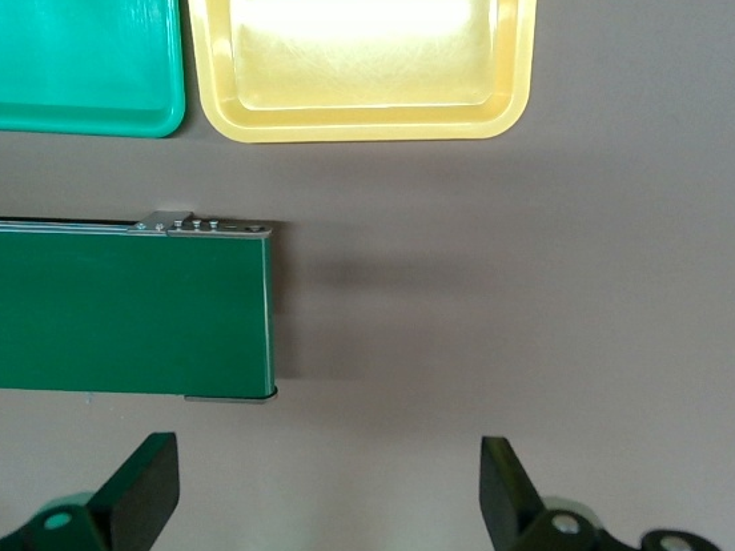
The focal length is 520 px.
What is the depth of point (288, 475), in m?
0.58
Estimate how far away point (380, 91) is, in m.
0.44
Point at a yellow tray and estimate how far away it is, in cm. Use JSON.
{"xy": [328, 39], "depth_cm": 42.3}
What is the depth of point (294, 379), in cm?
53.5
